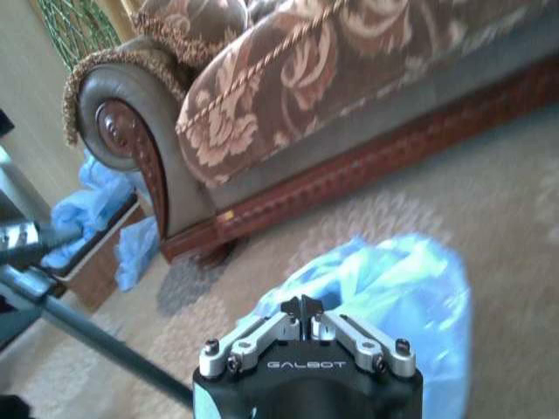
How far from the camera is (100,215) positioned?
129.4cm

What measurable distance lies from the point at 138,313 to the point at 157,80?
69.3 cm

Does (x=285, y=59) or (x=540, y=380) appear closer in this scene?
(x=540, y=380)

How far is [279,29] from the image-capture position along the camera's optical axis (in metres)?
0.632

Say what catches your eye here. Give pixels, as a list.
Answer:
- bag [383,289]

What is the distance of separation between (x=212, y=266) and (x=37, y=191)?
1.620 meters

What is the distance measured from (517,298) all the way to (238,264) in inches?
29.93

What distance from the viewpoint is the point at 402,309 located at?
0.284 m

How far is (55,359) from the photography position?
3.922ft

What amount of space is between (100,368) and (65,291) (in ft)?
2.949

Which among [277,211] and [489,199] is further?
[277,211]

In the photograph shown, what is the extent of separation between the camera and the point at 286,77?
0.641 meters

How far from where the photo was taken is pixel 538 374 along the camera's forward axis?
0.431 meters

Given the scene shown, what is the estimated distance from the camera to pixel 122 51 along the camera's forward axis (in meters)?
0.768

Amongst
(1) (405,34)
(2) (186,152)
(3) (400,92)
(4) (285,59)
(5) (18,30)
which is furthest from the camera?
(5) (18,30)

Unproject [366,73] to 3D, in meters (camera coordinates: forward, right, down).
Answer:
(0.602, 0.179, -0.225)

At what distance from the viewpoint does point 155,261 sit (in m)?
1.355

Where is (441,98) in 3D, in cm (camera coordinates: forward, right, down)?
(68.9, 38.8, -21.3)
